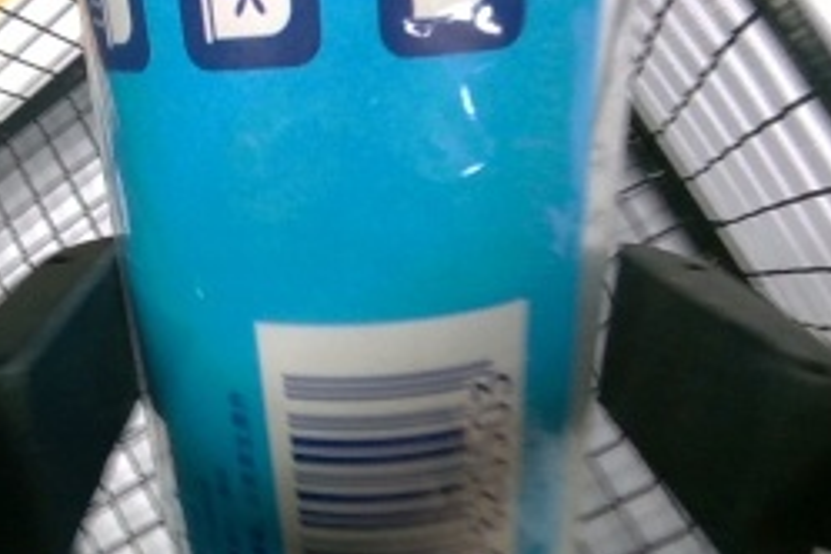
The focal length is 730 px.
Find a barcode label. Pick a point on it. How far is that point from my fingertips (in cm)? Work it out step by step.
Where the fingertips would meet: pixel (352, 276), depth: about 10.8 cm
Barcode label: pixel (392, 395), depth: about 7.0 cm
Ahead = object depth - fingertip depth = 7.0 - 10.8 = -3.8 cm
Right of the fingertips: about 0.2 cm
Down from the fingertips: about 1.3 cm
Distance = sqrt(ahead^2 + right^2 + down^2) = sqrt((-3.8)^2 + 0.2^2 + 1.3^2) = 4.0 cm
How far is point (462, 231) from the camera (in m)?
0.065
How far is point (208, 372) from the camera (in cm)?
7.4
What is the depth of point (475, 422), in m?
0.072
